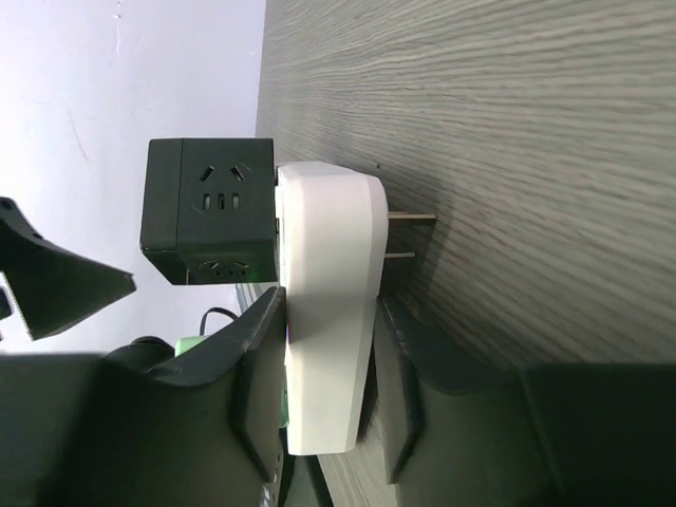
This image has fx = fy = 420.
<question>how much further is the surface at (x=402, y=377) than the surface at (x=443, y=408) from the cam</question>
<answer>About 3.2 centimeters</answer>
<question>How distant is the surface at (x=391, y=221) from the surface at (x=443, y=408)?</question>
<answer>About 9.3 centimeters</answer>
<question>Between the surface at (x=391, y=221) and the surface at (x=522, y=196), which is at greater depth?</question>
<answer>The surface at (x=391, y=221)</answer>
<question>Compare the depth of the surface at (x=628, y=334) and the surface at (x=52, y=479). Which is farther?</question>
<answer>The surface at (x=628, y=334)</answer>
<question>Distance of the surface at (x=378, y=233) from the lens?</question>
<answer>About 12.6 centimeters</answer>
